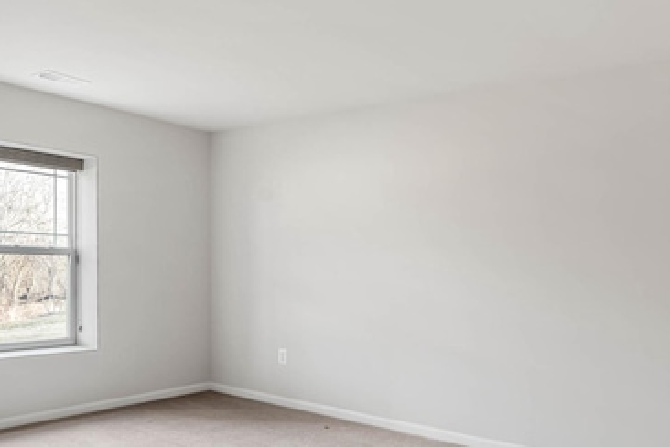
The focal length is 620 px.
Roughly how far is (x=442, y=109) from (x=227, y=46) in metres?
1.54

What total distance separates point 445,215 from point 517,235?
529 millimetres

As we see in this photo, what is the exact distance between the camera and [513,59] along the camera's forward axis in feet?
11.5

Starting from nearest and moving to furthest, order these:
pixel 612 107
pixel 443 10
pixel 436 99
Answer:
1. pixel 443 10
2. pixel 612 107
3. pixel 436 99

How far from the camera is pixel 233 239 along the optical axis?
5487 mm

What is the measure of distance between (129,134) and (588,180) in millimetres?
3485

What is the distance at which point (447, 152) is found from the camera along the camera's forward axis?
13.8ft

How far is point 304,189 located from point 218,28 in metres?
1.95

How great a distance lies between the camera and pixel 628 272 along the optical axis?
3419mm

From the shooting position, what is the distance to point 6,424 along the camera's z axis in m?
4.25

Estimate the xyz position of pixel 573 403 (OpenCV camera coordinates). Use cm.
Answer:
(143, 108, 354)

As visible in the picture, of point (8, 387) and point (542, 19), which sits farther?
point (8, 387)

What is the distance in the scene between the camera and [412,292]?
14.2 feet

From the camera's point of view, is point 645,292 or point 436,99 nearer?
point 645,292

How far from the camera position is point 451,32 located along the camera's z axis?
3.15 meters

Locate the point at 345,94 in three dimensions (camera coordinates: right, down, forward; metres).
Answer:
(0.08, -0.87, 4.33)

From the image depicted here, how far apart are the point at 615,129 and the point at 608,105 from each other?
15 centimetres

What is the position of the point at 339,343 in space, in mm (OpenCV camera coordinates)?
(39, 928, 4690)

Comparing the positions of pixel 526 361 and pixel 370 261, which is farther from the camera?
pixel 370 261

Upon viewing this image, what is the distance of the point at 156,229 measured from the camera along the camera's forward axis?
5249mm

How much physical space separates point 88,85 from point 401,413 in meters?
3.10

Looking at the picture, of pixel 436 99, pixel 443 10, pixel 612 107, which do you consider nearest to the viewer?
pixel 443 10

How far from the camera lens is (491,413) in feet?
12.7
